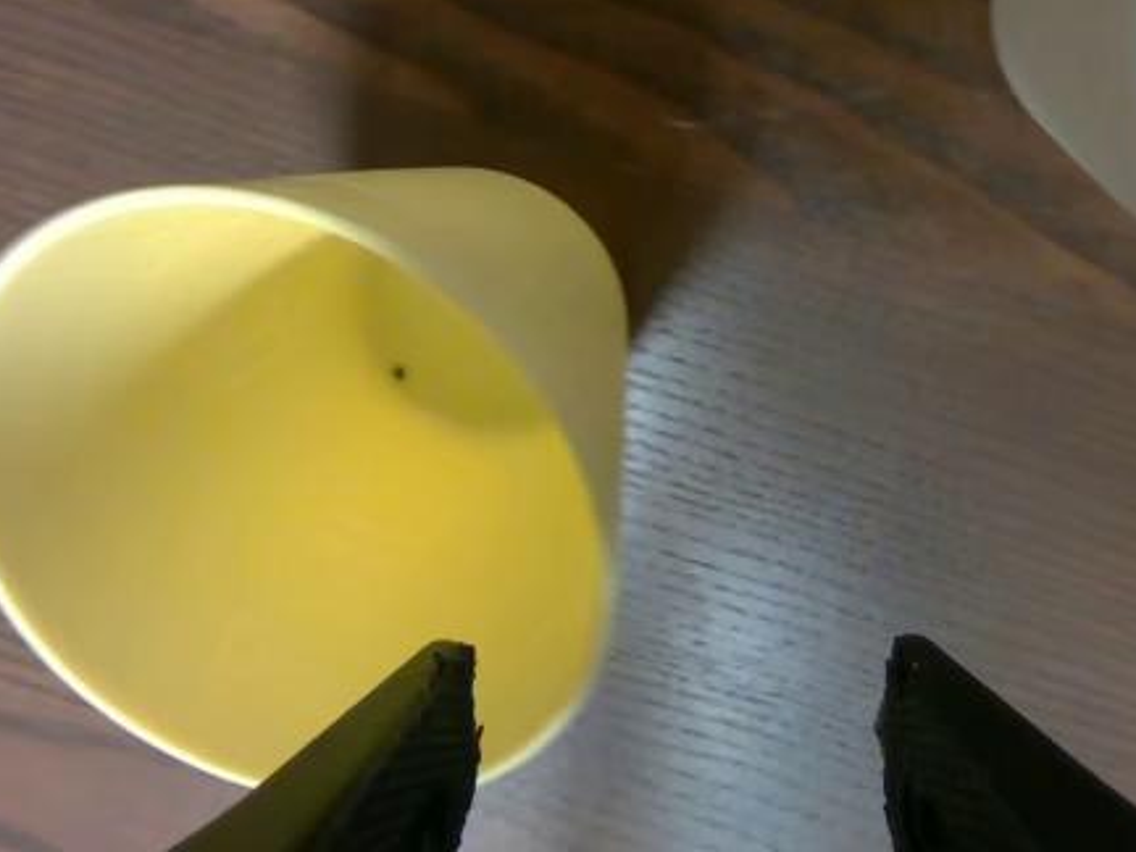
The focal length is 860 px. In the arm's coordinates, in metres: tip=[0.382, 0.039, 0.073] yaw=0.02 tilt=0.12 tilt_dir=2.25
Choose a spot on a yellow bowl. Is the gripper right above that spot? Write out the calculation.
Yellow bowl: at (280, 382)
Spot straight below the gripper: (685, 401)
Error right in the image: about -0.068 m
Error up in the image: about 0.013 m
Image right, in the arm's axes = (cos(yaw), sin(yaw)) = (cos(0.02), sin(0.02)) = (1.000, 0.020)
Image up, in the arm's axes = (-sin(yaw), cos(yaw)) = (-0.020, 1.000)
Move = error right * image right + error up * image up = -0.068 * (1.000, 0.020) + 0.013 * (-0.020, 1.000) = (-0.068, 0.012) m
Goal = tip + move = (0.382, 0.039) + (-0.068, 0.012) = (0.314, 0.051) m
Length of the move = sqrt((-0.068)^2 + 0.012^2) = 0.069 m
Lined up (within 0.02 m)? 0.069 >= 0.02, so no
